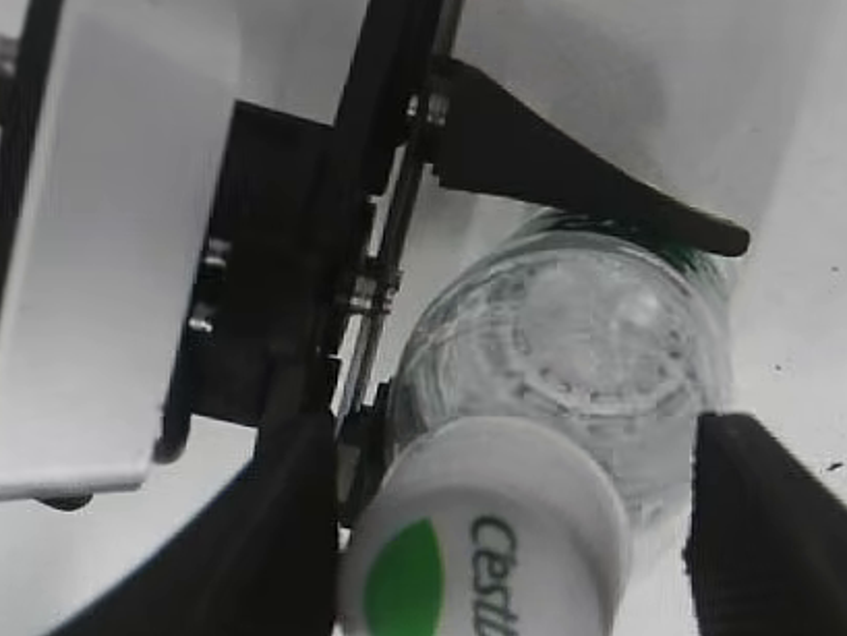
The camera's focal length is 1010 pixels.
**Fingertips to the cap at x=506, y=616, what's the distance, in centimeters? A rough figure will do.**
That's about 2 cm.

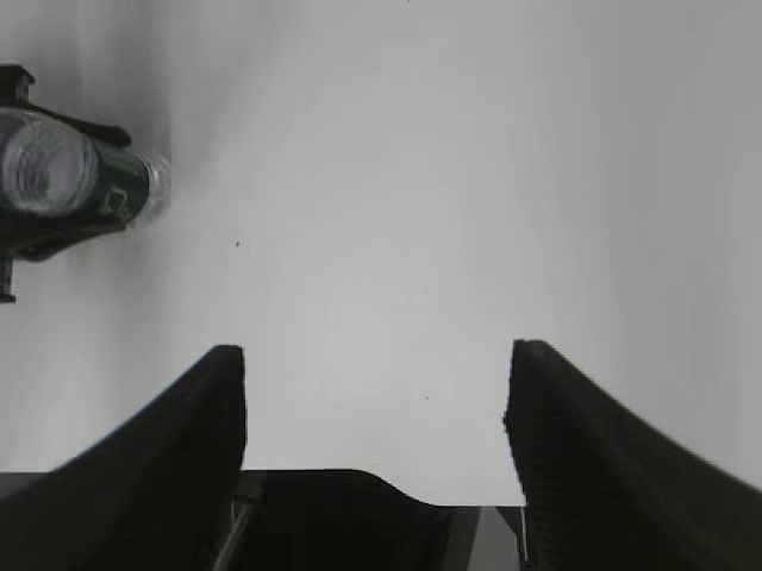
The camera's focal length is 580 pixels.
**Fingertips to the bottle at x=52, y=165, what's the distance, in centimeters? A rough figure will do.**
That's about 28 cm.

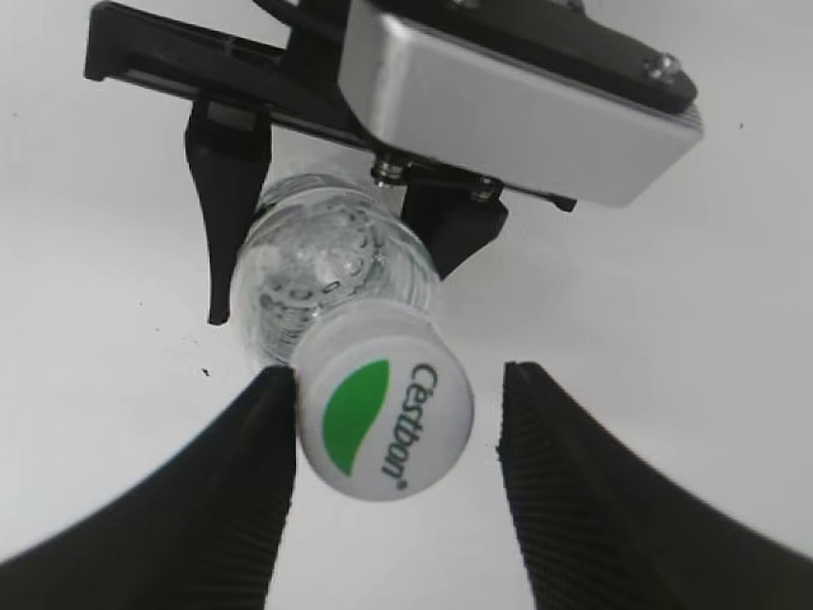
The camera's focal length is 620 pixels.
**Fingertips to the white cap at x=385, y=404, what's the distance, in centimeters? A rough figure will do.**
That's about 2 cm.

